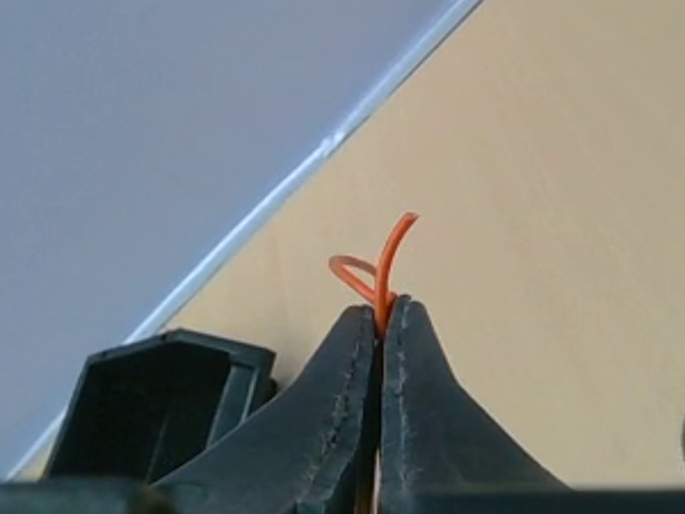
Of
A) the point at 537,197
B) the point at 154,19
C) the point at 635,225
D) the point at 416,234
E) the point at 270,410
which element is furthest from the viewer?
the point at 154,19

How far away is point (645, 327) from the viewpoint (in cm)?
41.2

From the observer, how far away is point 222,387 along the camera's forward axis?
0.655 meters

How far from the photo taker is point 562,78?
54.2cm

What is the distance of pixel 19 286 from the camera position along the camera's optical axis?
815mm

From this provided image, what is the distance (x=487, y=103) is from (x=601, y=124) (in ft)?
0.363

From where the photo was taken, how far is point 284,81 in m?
0.720

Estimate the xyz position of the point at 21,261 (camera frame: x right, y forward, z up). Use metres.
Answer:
(-0.273, 0.797, -0.003)

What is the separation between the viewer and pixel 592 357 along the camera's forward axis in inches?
16.90

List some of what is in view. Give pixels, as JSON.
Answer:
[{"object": "orange wire", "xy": [393, 243]}]

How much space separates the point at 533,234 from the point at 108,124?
0.376m

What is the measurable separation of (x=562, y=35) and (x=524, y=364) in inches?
8.87

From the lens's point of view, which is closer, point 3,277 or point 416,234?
point 416,234

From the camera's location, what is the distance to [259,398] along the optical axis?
1.955 feet

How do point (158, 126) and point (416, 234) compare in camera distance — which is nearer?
point (416, 234)

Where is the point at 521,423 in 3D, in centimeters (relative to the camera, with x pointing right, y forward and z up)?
(8.9, 44.5, -8.2)

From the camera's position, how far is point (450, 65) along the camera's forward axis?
649mm

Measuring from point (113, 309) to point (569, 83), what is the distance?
0.493 meters
